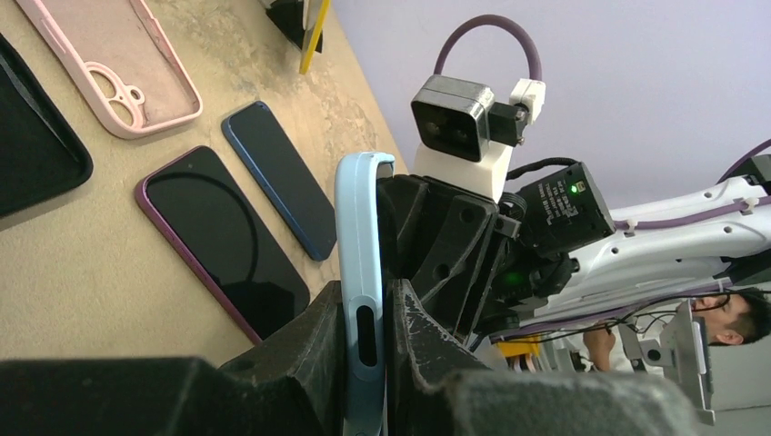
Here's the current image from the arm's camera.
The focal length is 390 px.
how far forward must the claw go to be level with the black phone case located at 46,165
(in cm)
Approx. 5.9 cm.
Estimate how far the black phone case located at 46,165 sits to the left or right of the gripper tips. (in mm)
153 mm left.
